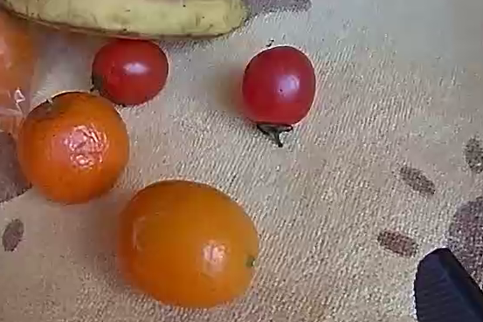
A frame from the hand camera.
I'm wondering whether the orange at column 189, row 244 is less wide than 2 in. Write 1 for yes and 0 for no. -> 1
